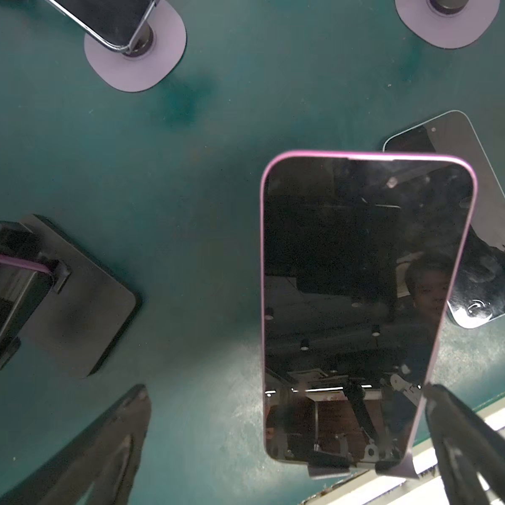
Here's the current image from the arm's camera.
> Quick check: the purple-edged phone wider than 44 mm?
yes
